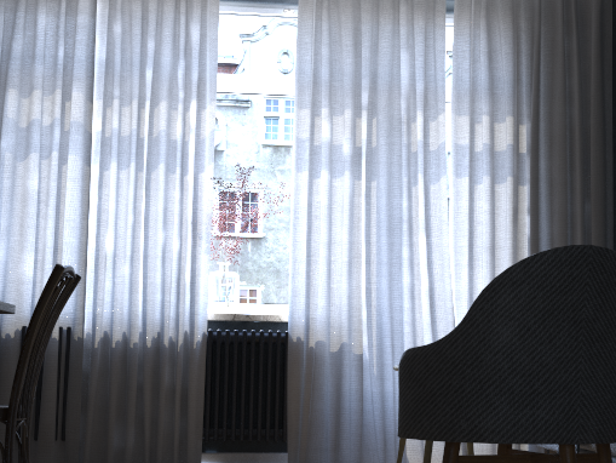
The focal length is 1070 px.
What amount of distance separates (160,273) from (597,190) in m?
2.48

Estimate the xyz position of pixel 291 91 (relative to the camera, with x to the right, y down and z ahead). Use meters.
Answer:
(-0.10, -0.83, 6.39)

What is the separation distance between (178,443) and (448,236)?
1.83 meters

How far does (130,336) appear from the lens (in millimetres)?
5765

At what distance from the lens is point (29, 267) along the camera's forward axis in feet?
19.2

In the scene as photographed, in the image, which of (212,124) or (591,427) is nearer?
(591,427)

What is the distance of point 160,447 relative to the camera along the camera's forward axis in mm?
5689

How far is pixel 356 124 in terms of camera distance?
597cm

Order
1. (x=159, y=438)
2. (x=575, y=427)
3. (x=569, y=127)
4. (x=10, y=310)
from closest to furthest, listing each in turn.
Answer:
(x=575, y=427)
(x=10, y=310)
(x=159, y=438)
(x=569, y=127)

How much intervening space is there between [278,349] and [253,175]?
110 cm

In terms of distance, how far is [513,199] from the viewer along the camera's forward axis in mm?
5999

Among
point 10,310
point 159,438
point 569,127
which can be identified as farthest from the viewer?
point 569,127

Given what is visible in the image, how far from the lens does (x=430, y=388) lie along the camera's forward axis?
252cm

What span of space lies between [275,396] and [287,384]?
3.6 inches

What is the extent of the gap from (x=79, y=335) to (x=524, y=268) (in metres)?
3.78

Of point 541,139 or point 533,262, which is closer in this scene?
point 533,262

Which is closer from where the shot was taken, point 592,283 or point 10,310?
point 592,283

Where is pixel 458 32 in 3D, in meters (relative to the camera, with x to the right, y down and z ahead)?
(0.86, -1.14, 6.12)

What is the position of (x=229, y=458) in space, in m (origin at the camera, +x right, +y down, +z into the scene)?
(-0.43, 1.24, 5.89)

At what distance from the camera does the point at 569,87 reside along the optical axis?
6.10 m

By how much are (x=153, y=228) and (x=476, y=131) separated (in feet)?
6.11

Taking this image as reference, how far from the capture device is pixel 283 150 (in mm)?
6368

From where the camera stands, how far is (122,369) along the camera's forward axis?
5.78 m
